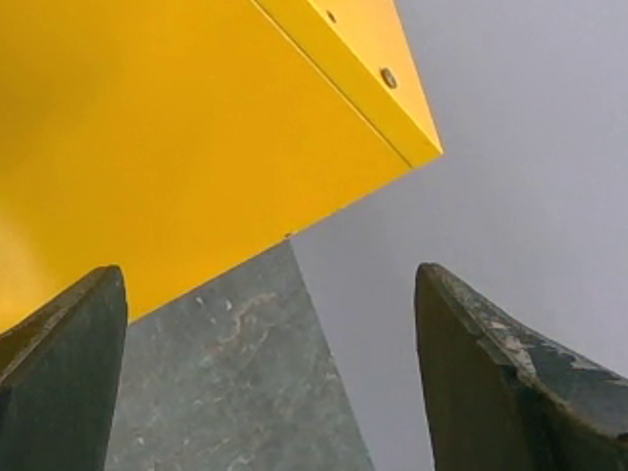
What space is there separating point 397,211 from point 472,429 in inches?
33.27

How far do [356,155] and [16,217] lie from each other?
12.3cm

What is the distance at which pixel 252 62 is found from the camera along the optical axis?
22.4 cm

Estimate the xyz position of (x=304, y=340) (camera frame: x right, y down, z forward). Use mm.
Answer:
(-12, 118, 869)

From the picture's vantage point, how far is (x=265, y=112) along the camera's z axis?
0.239 meters

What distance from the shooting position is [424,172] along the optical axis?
36.79 inches

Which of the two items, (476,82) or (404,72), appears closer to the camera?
(404,72)

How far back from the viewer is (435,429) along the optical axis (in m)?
0.132

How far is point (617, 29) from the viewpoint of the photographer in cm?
83.6

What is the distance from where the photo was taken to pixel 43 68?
21.7 centimetres

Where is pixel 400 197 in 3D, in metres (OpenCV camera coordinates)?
(0.108, -0.048, 0.948)

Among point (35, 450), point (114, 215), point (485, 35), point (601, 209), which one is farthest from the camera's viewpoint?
point (485, 35)

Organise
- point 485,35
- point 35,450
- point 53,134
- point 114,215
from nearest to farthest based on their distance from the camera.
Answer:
1. point 35,450
2. point 53,134
3. point 114,215
4. point 485,35

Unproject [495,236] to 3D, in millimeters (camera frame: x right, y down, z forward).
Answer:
(210, 0, 887)

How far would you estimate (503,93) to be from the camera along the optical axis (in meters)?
0.893

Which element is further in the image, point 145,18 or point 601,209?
point 601,209

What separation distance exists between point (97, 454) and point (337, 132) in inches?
5.91

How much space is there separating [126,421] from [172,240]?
1.105 feet

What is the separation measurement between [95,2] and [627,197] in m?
0.734

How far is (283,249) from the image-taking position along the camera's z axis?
0.927m

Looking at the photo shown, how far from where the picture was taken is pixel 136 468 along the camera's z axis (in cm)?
56.3

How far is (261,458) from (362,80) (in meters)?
0.534
